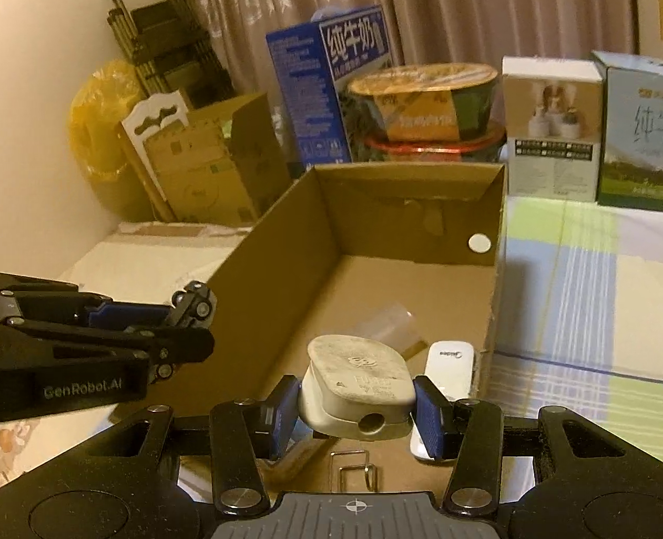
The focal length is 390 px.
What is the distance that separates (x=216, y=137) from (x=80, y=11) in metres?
1.031

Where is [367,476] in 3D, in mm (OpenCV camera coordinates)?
(26, 159, 273)

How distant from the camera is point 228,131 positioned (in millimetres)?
1106

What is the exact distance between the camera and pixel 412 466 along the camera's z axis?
10.78 inches

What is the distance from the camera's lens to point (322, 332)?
41.1cm

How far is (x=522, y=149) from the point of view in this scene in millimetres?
466

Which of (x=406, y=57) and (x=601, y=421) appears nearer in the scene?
(x=601, y=421)

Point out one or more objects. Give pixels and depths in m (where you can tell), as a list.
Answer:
- checked tablecloth (620, 295): 0.336 m
- dusty white plug adapter (357, 379): 0.128 m
- bent wire clip (354, 471)

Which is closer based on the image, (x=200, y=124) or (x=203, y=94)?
(x=200, y=124)

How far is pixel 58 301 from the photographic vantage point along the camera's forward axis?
173mm

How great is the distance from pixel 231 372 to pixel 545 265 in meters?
0.352

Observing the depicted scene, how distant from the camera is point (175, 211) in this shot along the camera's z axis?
1400 mm

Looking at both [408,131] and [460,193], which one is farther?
[408,131]

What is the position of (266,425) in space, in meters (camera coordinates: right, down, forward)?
(-0.017, 0.040, 0.096)

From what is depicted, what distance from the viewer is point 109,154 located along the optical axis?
1313 millimetres

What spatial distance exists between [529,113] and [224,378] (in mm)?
465

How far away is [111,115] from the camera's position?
1.238 metres

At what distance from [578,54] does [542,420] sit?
147.0cm
